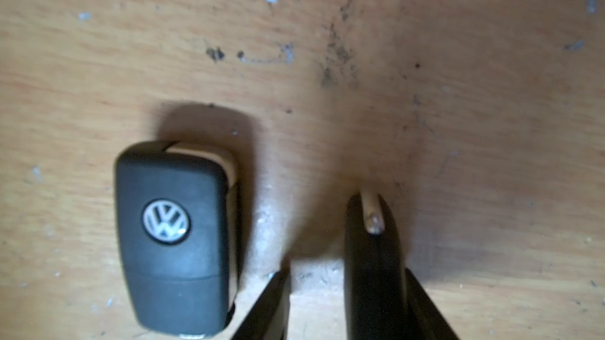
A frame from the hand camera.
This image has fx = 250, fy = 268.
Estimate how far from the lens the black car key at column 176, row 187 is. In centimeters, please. 6.7
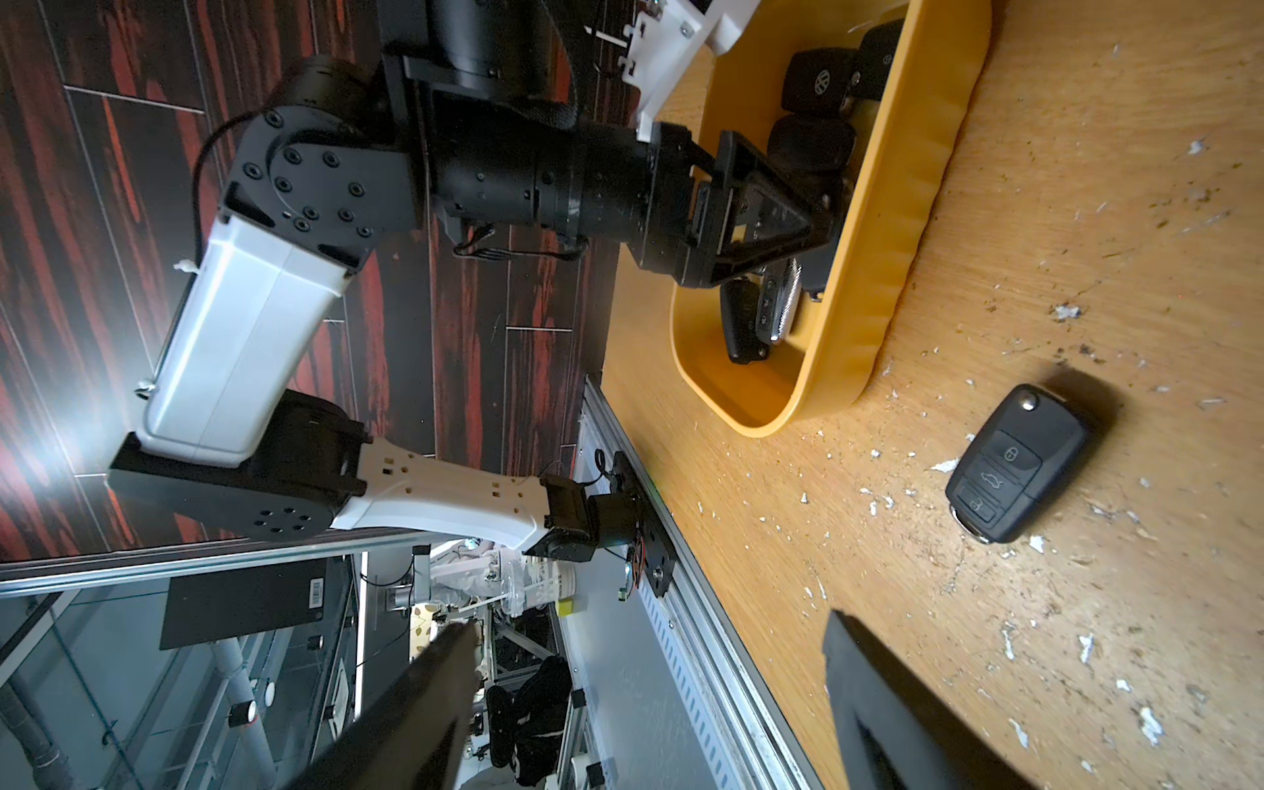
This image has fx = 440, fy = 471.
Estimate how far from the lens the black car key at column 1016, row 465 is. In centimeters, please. 17.9
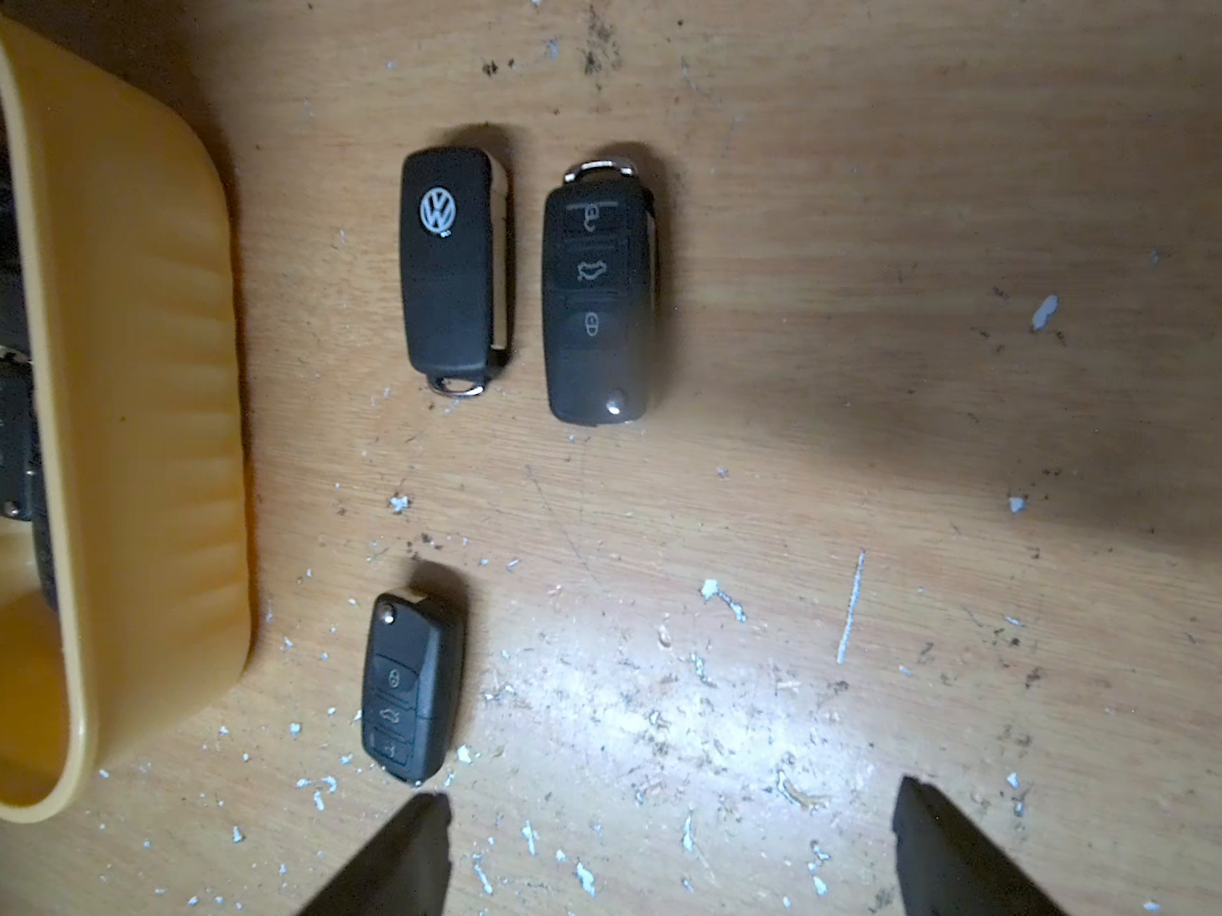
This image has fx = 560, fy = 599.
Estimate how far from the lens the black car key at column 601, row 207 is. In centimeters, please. 15.3
